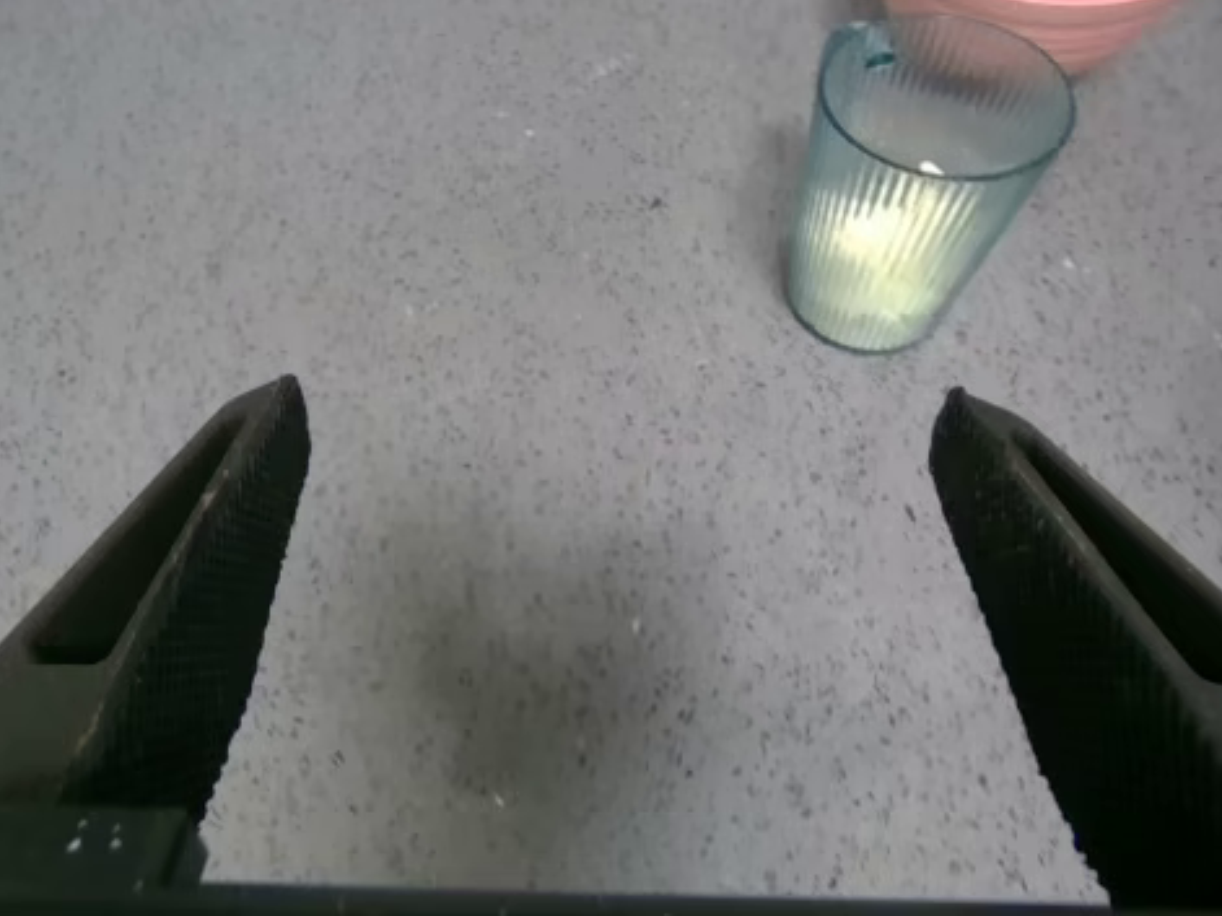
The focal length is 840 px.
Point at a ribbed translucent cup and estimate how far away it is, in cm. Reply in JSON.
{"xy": [943, 99], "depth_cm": 32.8}
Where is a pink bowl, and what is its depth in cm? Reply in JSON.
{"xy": [1083, 24], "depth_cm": 35.9}
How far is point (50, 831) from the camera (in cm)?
6.0
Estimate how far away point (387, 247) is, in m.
0.412
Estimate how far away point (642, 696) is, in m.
0.299
